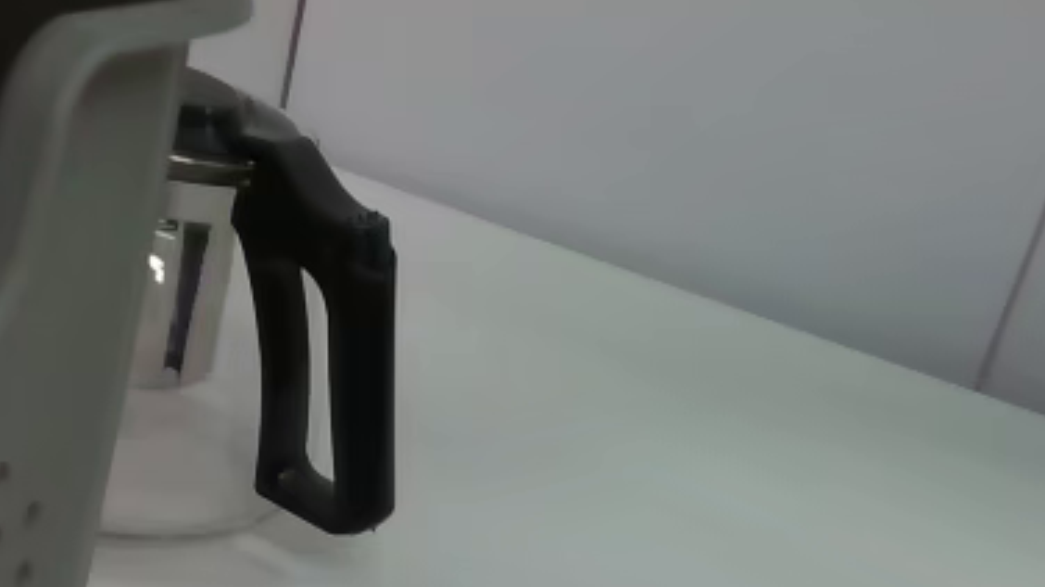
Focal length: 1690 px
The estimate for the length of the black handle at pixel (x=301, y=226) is 11 cm.
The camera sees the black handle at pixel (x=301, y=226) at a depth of 45 cm.
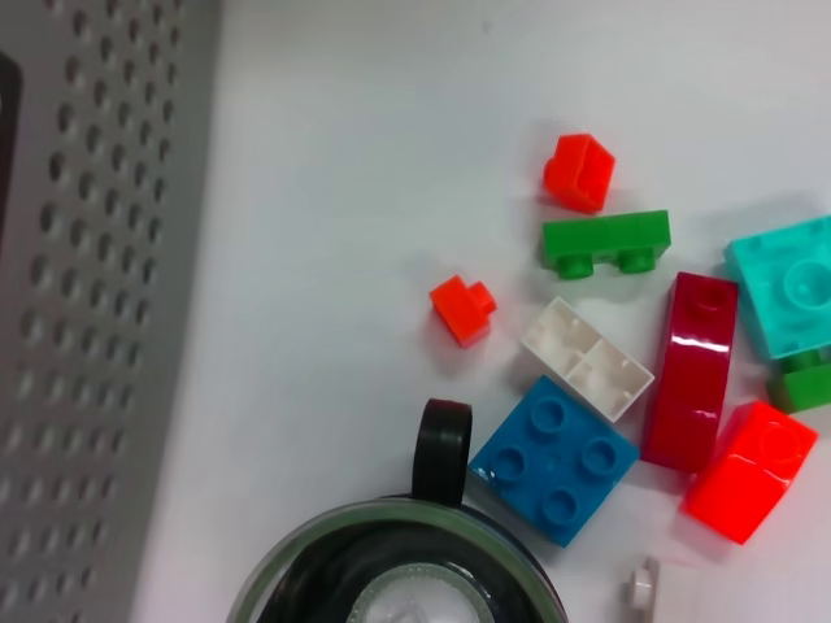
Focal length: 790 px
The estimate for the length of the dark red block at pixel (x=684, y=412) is 5 cm.
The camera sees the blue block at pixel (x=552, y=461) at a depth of 20 cm.
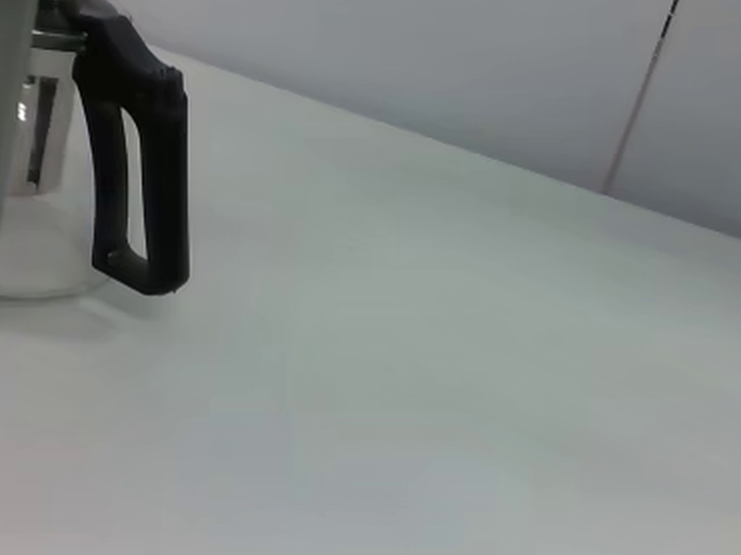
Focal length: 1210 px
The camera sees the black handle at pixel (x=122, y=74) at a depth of 46 cm.
